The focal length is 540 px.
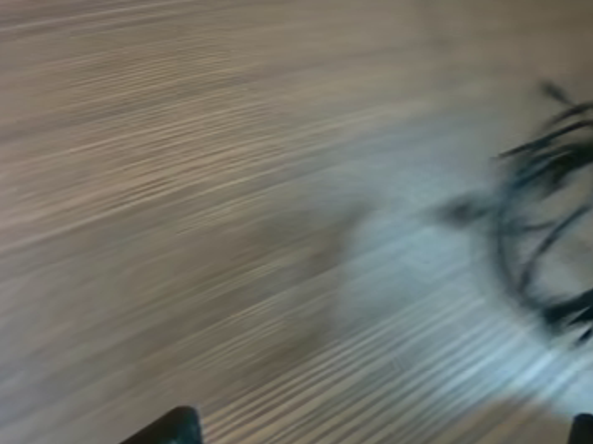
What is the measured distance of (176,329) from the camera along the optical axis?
318 millimetres

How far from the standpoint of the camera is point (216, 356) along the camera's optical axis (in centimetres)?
32.4

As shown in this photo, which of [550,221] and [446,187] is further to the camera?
[550,221]

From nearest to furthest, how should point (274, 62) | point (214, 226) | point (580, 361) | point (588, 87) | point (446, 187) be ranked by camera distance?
1. point (214, 226)
2. point (274, 62)
3. point (446, 187)
4. point (580, 361)
5. point (588, 87)

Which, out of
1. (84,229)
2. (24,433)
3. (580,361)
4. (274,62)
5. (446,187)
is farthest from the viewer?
(580,361)

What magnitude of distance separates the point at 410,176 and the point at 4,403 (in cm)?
27.9

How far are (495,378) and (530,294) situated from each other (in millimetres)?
79

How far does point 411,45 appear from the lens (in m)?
0.420

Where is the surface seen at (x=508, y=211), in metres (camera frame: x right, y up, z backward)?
(0.177, 0.009, -0.432)

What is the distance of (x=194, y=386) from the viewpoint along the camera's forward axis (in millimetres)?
316

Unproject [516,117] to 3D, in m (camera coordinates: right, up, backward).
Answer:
(0.192, 0.092, -0.453)

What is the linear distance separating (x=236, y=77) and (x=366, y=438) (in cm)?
24.8

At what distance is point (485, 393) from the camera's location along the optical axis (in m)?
0.392

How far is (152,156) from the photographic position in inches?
13.02

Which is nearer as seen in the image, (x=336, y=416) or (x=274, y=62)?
(x=336, y=416)

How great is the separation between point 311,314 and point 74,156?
0.531 feet

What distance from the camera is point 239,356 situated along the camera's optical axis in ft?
1.079

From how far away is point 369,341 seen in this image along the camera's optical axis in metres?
0.363

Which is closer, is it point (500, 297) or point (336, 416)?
point (336, 416)

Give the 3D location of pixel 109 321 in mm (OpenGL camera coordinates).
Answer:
(-97, -53, -307)

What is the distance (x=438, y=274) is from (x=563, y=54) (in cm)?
27.0

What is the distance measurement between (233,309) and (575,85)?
0.392 meters

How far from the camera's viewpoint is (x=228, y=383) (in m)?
0.323
